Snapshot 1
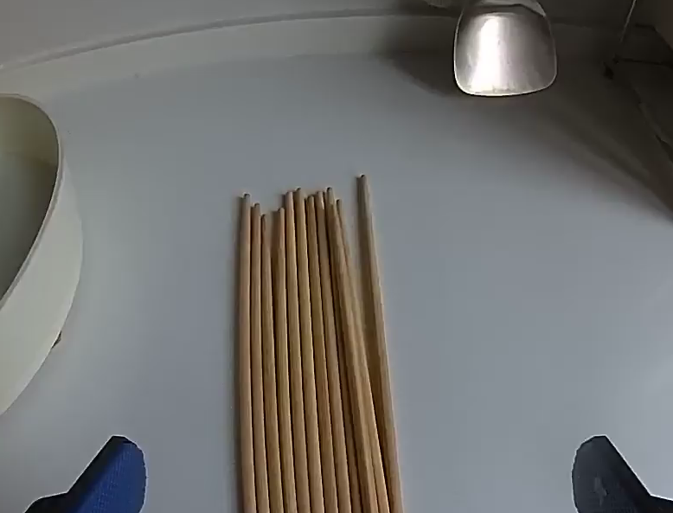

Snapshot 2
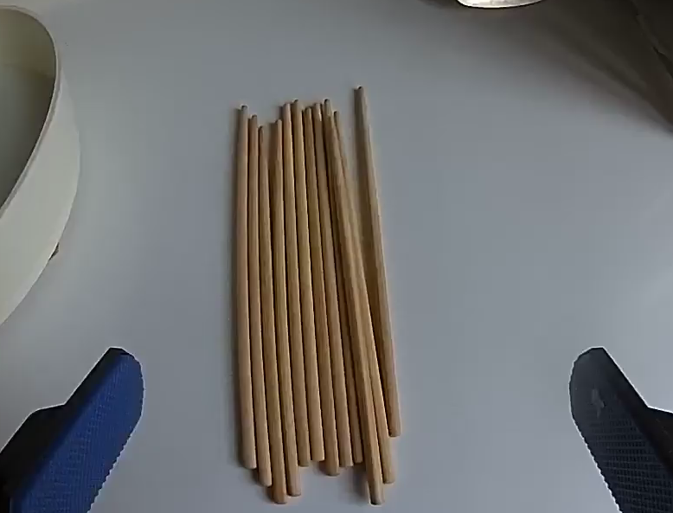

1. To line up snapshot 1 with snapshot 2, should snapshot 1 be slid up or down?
up
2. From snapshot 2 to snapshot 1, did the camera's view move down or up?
up
